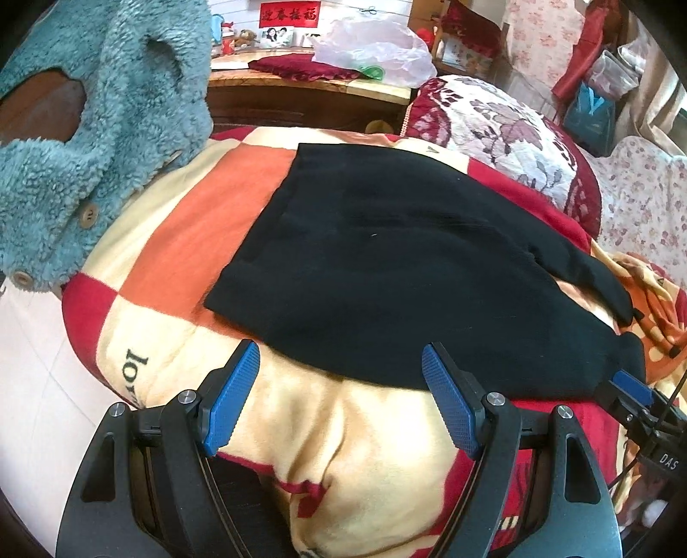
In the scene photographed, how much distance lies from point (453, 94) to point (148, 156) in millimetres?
586

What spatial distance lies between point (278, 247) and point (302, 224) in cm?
3.0

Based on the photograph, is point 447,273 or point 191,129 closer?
point 447,273

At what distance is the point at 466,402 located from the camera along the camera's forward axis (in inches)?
2.81

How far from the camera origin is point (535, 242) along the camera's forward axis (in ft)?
0.80

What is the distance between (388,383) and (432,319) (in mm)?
53

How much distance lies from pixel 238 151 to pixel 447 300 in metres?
0.30

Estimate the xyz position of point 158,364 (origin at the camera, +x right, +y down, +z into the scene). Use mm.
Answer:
(-130, 60, 149)

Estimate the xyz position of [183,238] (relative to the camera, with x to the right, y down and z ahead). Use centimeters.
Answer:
(-14.6, -3.9, 21.3)

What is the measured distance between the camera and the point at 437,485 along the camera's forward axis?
0.13 metres

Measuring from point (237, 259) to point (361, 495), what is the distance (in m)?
0.19

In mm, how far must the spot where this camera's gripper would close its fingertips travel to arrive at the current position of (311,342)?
36

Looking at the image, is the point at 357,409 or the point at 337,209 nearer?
the point at 357,409

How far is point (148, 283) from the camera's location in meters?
0.18

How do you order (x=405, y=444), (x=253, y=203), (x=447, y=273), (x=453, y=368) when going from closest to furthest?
(x=453, y=368) → (x=405, y=444) → (x=447, y=273) → (x=253, y=203)

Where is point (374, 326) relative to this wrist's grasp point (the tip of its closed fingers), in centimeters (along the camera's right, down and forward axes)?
(2.2, -0.5, 3.4)

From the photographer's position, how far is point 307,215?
226 mm

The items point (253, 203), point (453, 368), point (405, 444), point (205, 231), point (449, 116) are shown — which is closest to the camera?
point (453, 368)

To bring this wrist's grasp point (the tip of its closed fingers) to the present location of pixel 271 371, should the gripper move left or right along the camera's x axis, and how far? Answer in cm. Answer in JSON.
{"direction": "left", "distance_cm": 4.4}

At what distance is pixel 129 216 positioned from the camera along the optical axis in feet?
0.67

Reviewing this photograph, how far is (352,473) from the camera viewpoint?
0.392 ft

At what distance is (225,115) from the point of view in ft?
2.27

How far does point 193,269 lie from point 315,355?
0.13m

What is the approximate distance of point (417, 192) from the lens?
0.772 ft

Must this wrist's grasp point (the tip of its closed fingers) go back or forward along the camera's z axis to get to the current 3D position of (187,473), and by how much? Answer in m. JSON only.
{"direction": "back", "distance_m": 0.088}

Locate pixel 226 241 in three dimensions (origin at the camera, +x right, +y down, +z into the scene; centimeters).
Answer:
(-10.1, -3.4, 21.7)
